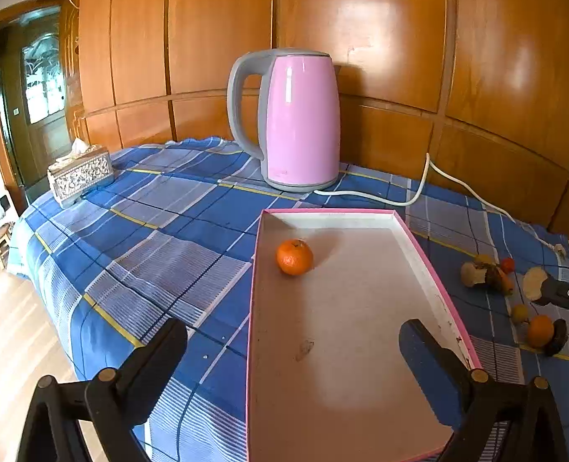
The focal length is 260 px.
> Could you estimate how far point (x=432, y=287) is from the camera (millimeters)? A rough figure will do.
About 234 mm
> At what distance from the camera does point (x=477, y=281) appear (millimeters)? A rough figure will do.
About 249 mm
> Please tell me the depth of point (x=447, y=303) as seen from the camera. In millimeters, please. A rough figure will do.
About 205 mm
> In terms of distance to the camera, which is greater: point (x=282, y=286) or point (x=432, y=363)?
Point (x=282, y=286)
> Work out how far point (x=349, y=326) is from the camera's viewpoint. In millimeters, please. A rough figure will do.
About 222 mm
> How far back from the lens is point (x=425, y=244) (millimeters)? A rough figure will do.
About 330 mm
